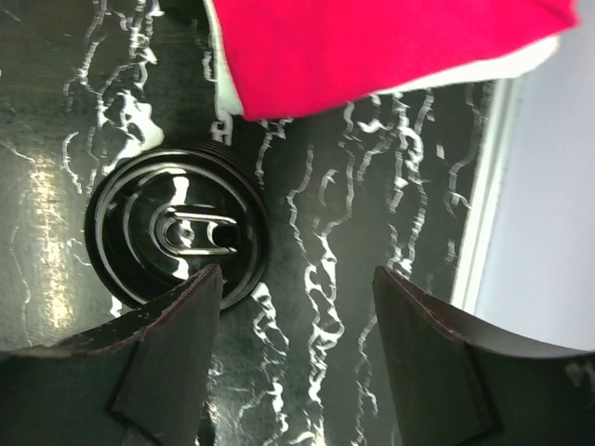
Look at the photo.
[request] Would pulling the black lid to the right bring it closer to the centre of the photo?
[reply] Yes
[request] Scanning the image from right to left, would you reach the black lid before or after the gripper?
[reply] After
